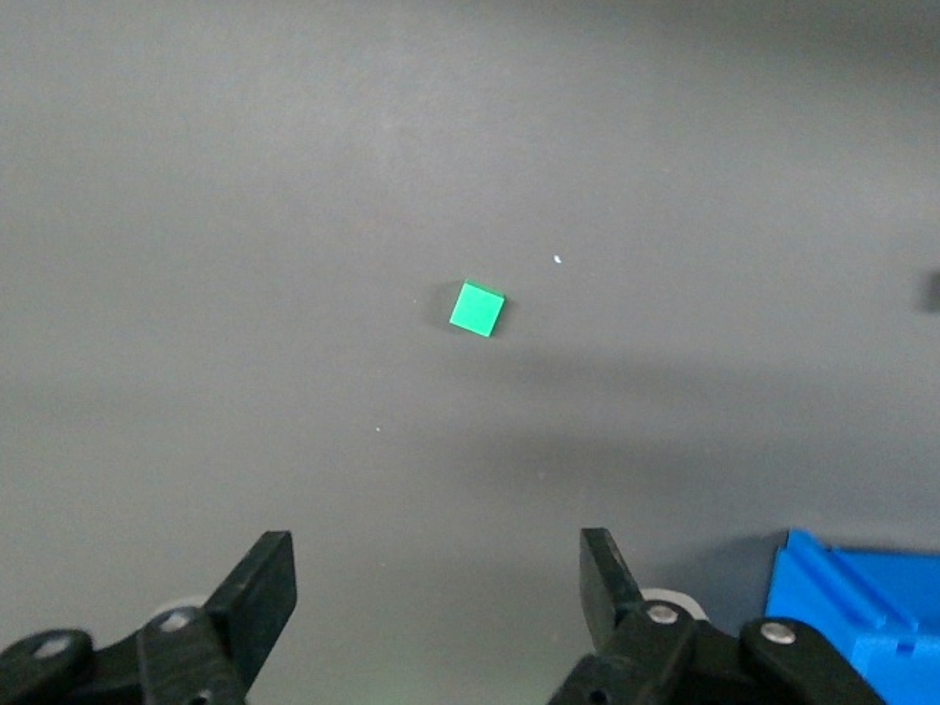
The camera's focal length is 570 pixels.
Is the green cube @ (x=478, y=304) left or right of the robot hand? For the green cube @ (x=478, y=304), it's right.
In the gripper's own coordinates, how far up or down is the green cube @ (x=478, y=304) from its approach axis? Move the gripper 3.1 in up.
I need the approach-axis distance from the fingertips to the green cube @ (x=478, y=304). 12.9 in forward.
